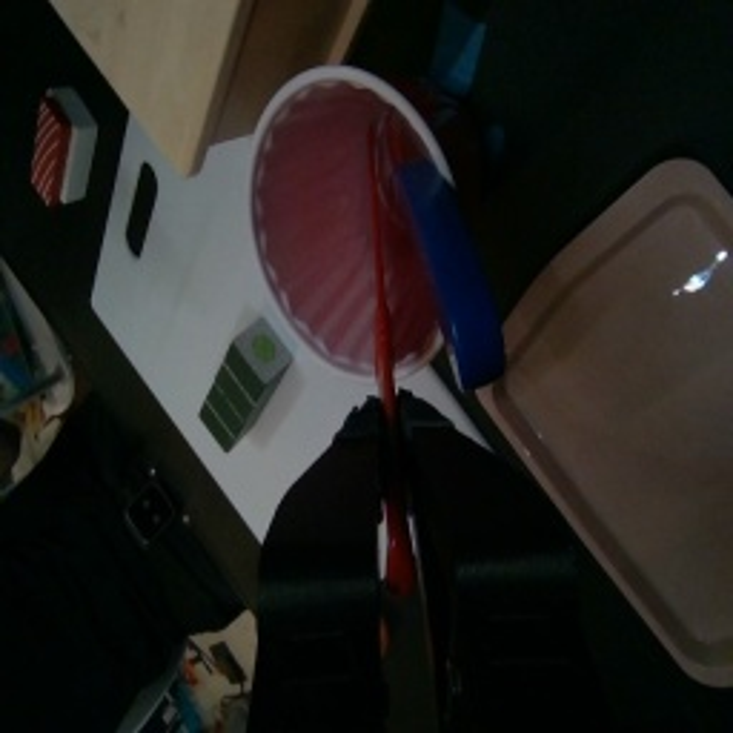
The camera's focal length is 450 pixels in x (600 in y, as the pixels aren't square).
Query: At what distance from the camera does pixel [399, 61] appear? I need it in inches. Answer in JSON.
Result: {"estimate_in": 10}
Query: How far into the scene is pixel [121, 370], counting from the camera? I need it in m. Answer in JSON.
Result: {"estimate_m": 0.51}
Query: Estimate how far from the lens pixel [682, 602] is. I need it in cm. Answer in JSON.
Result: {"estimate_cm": 28}
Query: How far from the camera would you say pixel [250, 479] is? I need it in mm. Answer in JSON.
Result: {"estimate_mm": 462}
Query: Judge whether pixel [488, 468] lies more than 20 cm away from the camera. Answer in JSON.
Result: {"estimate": false}
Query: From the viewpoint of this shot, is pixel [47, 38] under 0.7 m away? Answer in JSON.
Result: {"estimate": true}
